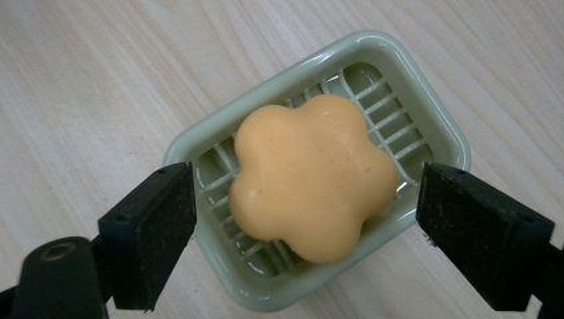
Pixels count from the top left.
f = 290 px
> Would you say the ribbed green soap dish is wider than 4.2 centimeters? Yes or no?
Yes
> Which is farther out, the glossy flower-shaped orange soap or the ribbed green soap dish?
The ribbed green soap dish
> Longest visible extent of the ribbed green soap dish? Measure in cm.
12.3 centimeters
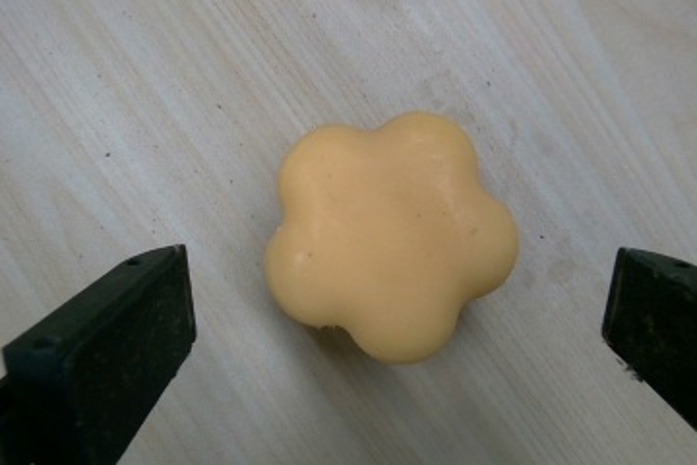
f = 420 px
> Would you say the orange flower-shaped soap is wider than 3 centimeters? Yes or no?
Yes
